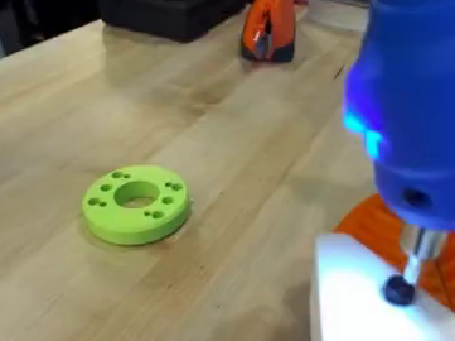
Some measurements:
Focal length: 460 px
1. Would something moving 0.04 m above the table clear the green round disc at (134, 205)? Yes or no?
Yes.
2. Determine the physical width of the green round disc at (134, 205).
~0.083 m.
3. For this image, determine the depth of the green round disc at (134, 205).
~0.411 m.
